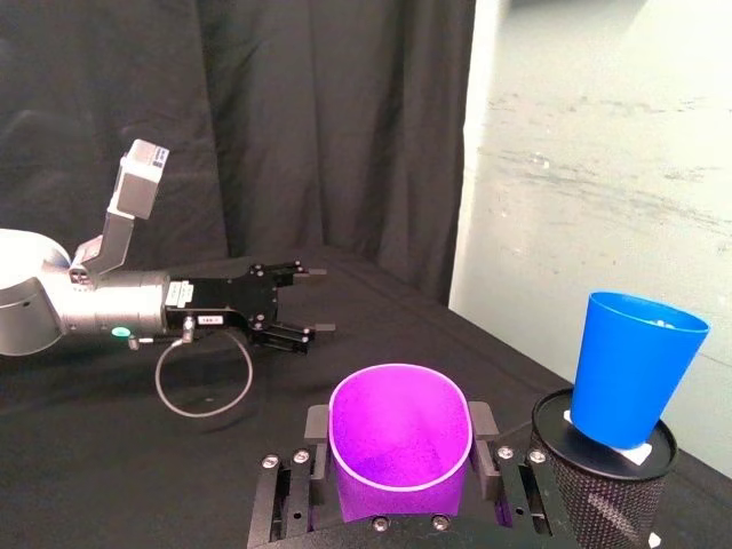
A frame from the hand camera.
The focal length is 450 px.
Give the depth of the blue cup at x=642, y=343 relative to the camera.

The camera is 24.0 centimeters from the blue cup at x=642, y=343.

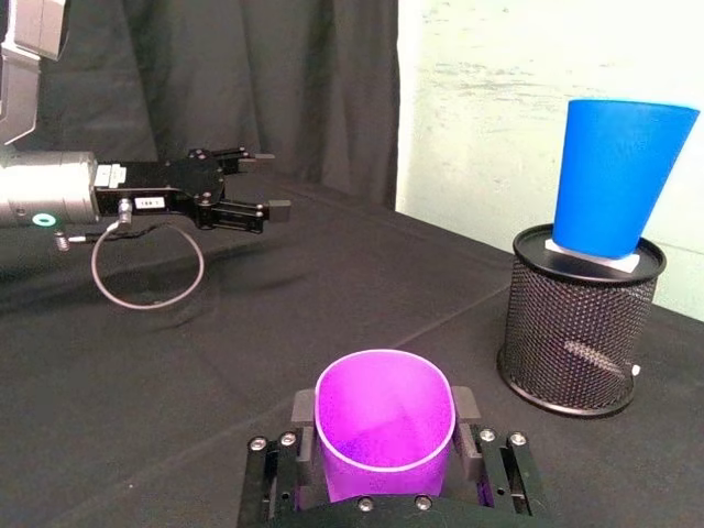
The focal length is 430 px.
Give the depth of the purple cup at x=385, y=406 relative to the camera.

The camera is 17.4 centimeters from the purple cup at x=385, y=406.

